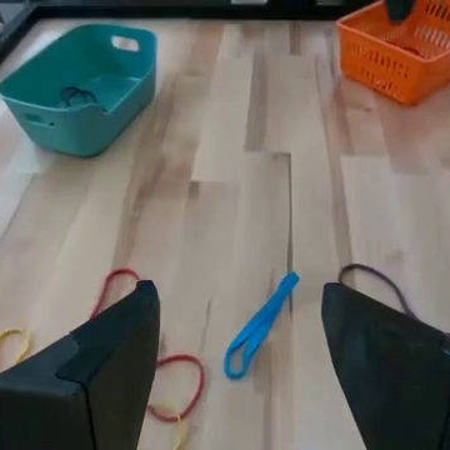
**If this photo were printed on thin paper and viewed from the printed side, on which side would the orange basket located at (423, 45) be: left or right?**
right

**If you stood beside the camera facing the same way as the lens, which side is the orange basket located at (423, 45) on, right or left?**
right

